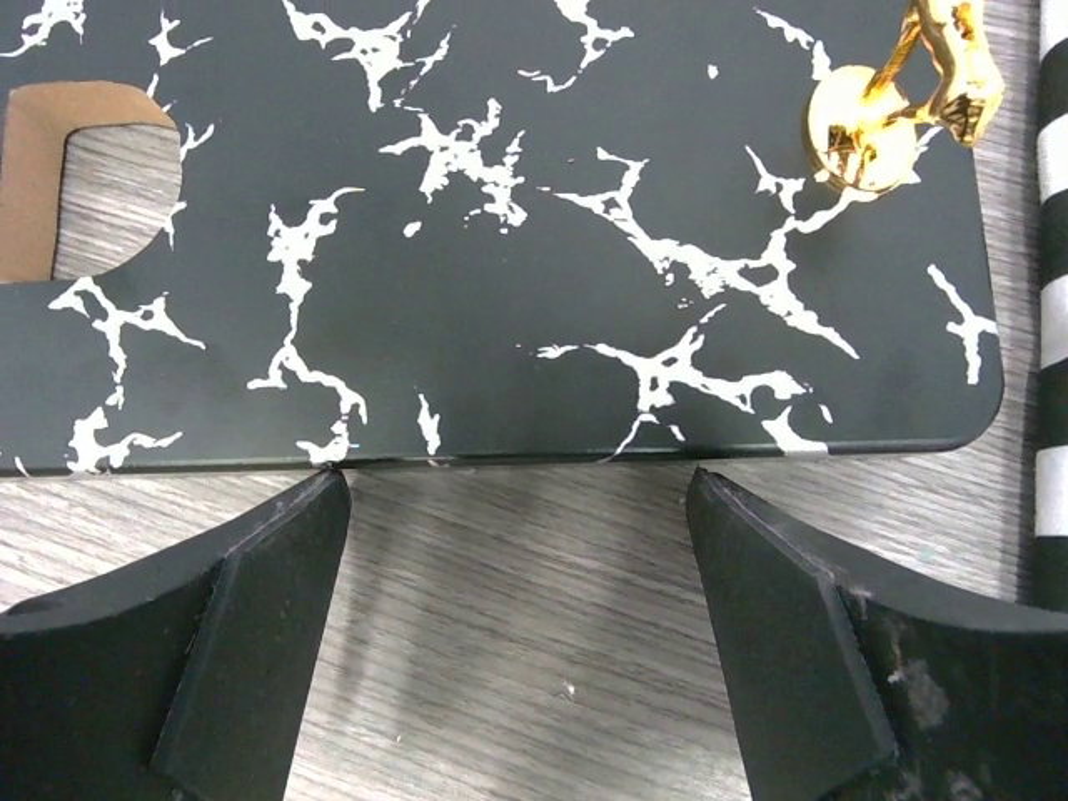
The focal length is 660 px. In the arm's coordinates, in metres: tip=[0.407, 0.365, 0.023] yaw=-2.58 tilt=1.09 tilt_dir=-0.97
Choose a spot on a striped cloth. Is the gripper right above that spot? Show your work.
Striped cloth: pixel (1052, 471)
Spot straight below the gripper: (516, 488)
Offset right in the picture ≈ 0.115 m
Offset up in the picture ≈ 0.002 m
Picture right, in the arm's axes = (cos(yaw), sin(yaw)) = (cos(-2.58), sin(-2.58)) = (-0.846, -0.533)
Picture up, in the arm's axes = (-sin(yaw), cos(yaw)) = (0.533, -0.846)
Move = offset right * picture right + offset up * picture up = 0.115 * (-0.846, -0.533) + 0.002 * (0.533, -0.846) = (-0.096, -0.063) m
Goal = tip + move = (0.407, 0.365) + (-0.096, -0.063) = (0.311, 0.302) m
Length of the move = sqrt((-0.096)^2 + (-0.063)^2) = 0.115 m
Lined up (within 0.02 m)? 0.115 >= 0.02, so no
